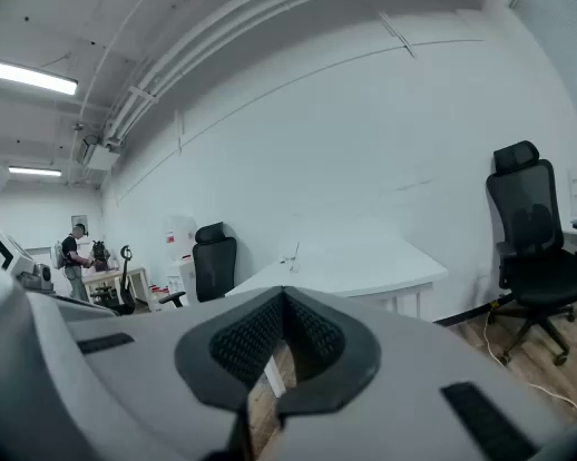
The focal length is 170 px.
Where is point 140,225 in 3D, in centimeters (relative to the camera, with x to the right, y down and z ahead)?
(-245.7, -0.9, 228.7)

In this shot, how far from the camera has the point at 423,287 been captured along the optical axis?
19.50 inches

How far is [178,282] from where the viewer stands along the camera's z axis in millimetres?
1467

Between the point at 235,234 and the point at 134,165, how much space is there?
8.992 feet

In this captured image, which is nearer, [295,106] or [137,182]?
[295,106]

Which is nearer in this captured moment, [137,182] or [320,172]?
[320,172]

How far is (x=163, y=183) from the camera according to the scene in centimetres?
189.9

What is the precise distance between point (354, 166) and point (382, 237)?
52.0 cm

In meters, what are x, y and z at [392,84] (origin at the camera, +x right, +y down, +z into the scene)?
(0.779, -1.046, 0.835)

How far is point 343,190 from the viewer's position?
110.3 centimetres

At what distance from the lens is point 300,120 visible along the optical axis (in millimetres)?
1139

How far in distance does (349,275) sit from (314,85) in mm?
1402

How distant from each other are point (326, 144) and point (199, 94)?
1.770 metres

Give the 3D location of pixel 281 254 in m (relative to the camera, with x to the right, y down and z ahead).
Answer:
(-0.058, 0.192, 1.344)

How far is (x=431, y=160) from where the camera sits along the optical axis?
2.789 ft

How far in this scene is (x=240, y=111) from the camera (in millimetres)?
1329

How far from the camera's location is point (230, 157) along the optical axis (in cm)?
142.4

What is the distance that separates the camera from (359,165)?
1037 millimetres

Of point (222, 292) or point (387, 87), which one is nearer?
point (387, 87)

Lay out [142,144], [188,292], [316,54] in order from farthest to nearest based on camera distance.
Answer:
[142,144] → [188,292] → [316,54]

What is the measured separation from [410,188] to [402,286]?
748 millimetres

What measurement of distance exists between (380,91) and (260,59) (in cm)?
124.8

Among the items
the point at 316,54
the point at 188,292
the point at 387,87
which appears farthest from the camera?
the point at 188,292
